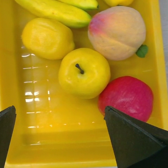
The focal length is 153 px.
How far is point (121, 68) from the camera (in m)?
0.267
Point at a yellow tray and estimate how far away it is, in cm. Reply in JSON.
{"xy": [40, 115], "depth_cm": 28.1}
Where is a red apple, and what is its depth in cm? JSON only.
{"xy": [126, 98], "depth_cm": 19.5}
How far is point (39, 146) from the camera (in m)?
0.272
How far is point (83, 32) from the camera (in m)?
0.272
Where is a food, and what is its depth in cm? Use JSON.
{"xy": [84, 73], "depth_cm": 21.2}
